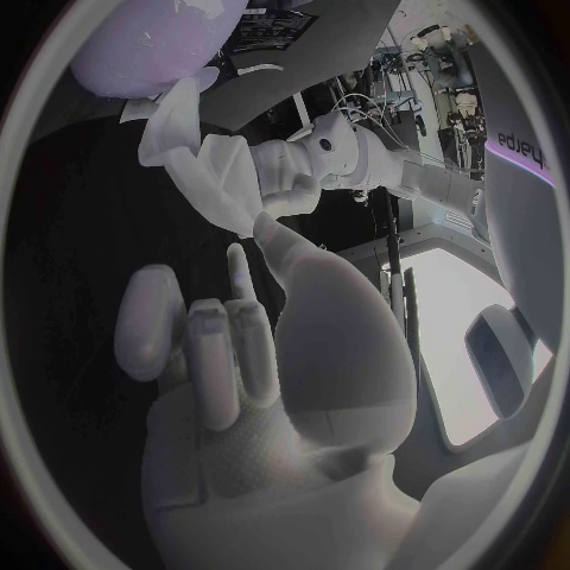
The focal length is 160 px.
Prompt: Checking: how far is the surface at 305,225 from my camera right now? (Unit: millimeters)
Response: Around 2884 millimeters.

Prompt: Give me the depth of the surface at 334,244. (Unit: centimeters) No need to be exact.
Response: Around 300 centimeters.

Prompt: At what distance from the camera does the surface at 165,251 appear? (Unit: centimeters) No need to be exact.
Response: Around 53 centimeters.

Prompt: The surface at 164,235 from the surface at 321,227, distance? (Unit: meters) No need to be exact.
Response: Around 2.71 meters.

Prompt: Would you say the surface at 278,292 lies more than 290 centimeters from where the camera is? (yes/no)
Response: No.

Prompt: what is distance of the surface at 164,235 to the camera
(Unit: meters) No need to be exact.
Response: Around 0.53 meters.

